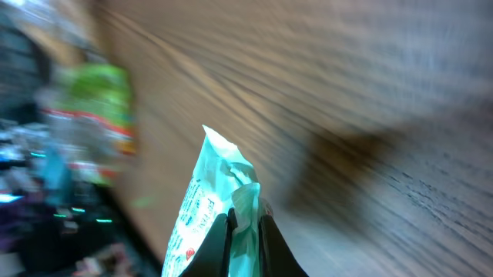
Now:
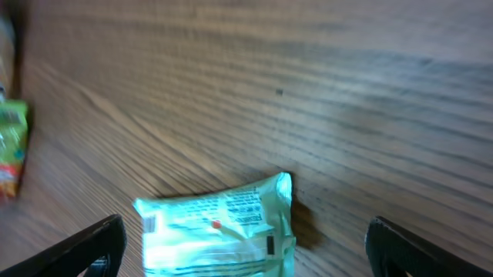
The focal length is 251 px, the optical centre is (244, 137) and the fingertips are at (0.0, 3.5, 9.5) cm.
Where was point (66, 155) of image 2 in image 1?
[162, 120]
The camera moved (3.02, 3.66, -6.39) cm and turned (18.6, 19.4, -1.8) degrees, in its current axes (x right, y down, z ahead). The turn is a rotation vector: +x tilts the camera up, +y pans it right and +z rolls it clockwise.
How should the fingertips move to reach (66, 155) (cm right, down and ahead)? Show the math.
In image 1: (162, 120)
Lens distortion: small
With the camera's turn undone = (162, 120) rotated by (-18.6, -19.4, 1.8) degrees = (45, 204)
Shift in y = 204 - 155 = 49 px
Pixels from centre = 204 - 137 = 67 px
Depth = (focal length * move down - pixels from centre * move ahead) / shift = (251 * 3.66 - 67 * (-6.39)) / 49 = (918.66 - (-428.13)) / 49 = 1346.79 / 49 = 27.5 cm
Right of the camera ≈ -19.7 cm
Down from the camera ≈ 2.1 cm
Offset = (right, down, depth) - fingertips = (-19.7, 2.1, 27.5) - (0.0, 3.5, 9.5) = (-19.7, -1.4, 18.0) cm
Between the fingers? no
